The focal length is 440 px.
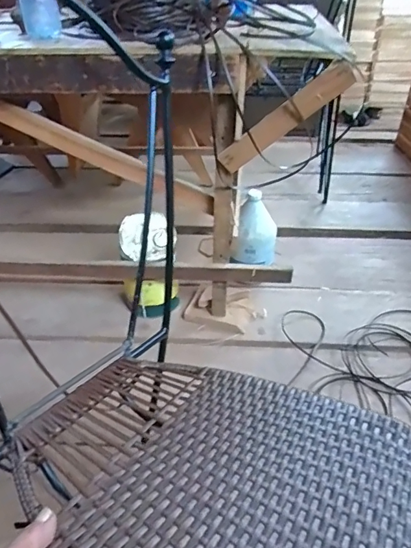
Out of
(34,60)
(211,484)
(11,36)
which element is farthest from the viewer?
(11,36)

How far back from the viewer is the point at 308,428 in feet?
1.684

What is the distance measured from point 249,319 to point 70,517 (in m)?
0.932

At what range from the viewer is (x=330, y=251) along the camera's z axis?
161.7 cm

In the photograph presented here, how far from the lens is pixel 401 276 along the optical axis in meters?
1.460

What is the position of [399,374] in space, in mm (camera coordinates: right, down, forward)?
(503, 262, 1131)

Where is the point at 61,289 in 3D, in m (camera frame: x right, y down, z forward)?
(-0.455, 0.050, 1.381)

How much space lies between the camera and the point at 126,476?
0.432 m

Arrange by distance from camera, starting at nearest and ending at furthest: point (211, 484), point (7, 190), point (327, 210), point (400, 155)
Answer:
1. point (211, 484)
2. point (327, 210)
3. point (7, 190)
4. point (400, 155)

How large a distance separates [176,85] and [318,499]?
0.791m

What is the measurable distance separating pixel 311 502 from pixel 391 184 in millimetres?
1981

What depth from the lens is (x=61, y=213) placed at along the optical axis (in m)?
1.798

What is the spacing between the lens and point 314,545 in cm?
38.7

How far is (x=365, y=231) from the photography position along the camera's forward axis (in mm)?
1735

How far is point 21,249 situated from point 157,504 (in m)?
1.489

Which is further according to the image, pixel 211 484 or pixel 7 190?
pixel 7 190

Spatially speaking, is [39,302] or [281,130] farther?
[39,302]

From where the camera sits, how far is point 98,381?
1.867 ft

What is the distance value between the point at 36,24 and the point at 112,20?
186 millimetres

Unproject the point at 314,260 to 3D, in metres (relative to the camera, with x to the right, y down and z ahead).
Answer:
(0.393, -0.048, 1.575)

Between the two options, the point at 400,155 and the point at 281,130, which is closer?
the point at 281,130

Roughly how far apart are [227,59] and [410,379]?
2.863 feet

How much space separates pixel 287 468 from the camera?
0.461 m
